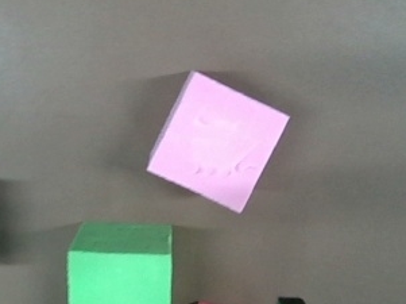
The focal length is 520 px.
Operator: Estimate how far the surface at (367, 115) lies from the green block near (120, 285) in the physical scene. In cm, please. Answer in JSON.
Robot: {"estimate_cm": 19.9}
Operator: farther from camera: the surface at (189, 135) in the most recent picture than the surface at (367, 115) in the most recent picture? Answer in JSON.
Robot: {"estimate": false}
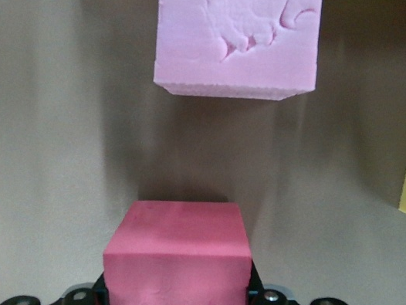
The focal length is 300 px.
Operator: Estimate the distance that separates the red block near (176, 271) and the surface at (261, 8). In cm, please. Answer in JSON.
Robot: {"estimate_cm": 10.1}
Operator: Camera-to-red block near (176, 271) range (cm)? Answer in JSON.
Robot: {"estimate_cm": 11.4}
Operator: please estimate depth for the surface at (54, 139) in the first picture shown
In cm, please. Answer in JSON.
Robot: {"estimate_cm": 35.5}
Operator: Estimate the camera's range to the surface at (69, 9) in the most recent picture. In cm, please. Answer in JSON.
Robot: {"estimate_cm": 16.5}
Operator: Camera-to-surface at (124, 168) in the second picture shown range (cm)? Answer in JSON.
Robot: {"estimate_cm": 17.4}
